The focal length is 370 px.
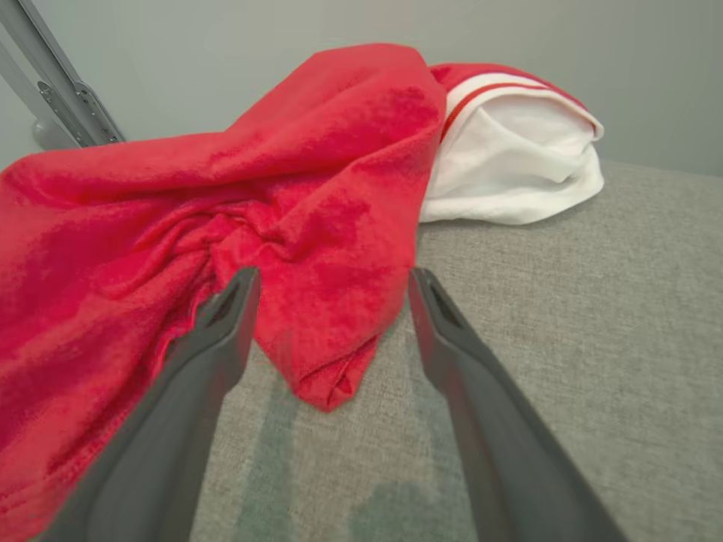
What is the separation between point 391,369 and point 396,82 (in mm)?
106

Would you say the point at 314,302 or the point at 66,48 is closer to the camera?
the point at 314,302

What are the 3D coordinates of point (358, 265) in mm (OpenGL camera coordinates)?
(-1, 2, -124)

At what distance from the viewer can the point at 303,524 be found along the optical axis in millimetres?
106

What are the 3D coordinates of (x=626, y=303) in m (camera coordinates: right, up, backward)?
(0.095, -0.012, -0.140)

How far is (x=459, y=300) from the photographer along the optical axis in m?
0.145

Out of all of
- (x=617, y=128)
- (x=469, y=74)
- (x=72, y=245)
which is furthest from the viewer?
(x=617, y=128)

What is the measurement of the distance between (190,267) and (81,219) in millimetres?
47

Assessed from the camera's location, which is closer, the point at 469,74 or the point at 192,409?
the point at 192,409

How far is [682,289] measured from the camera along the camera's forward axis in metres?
0.143

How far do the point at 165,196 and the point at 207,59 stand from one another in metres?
0.447

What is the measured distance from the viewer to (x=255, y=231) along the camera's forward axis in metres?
0.147

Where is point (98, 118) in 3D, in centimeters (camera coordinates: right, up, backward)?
(-47.0, 27.4, -59.3)

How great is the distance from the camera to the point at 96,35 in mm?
489

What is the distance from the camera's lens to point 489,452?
2.54 inches

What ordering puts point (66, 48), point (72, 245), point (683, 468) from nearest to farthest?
point (683, 468), point (72, 245), point (66, 48)

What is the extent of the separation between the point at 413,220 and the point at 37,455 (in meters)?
0.149

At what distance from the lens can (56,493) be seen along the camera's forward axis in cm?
11.0

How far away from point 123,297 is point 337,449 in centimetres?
9.5

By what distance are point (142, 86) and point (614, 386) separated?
2.283ft

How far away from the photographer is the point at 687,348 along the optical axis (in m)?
0.128

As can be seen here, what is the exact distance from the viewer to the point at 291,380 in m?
0.123

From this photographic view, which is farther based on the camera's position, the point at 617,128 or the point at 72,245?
the point at 617,128
